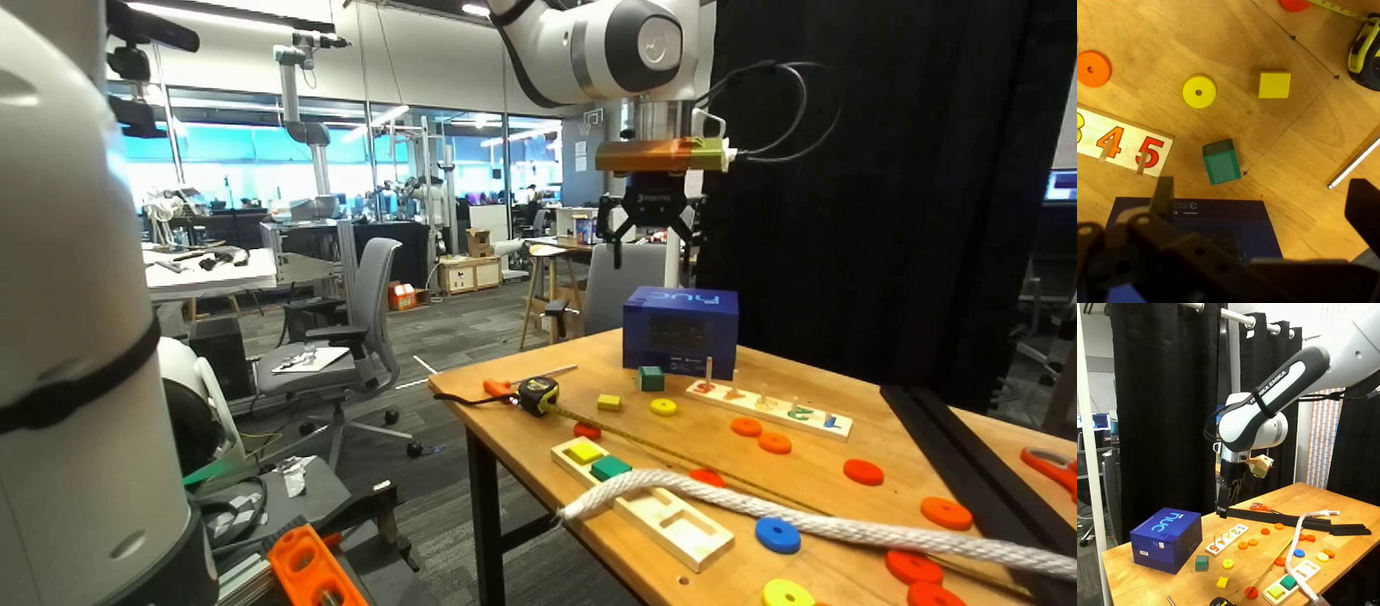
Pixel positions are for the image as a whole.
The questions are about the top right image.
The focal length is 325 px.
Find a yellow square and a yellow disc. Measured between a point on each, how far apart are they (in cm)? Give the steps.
Yellow square: at (1275, 85), depth ≈ 34.5 cm
Yellow disc: at (1200, 102), depth ≈ 35.1 cm
Offset across the image ≈ 8.1 cm
Depth offset = 35.1 − 34.5 = 0.6 cm
Straight-line distance = √(offset across the image² + depth offset²) = √(8.1² + 0.6²) = 8.1 cm
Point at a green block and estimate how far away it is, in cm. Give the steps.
Pixel: (1223, 167)
Opposite edges: (1216, 142), (1226, 182)
Size in pixels = √((1226 − 1216)² + (182 − 142)²) = 41 px
Real size ≈ 4.8 cm
Distance = focal length × real size ÷ size in pixels = 325 × 4.8 ÷ 41 = 38.0 cm
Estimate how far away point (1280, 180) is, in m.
0.413
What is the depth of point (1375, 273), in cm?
9.3
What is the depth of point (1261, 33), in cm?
33.2
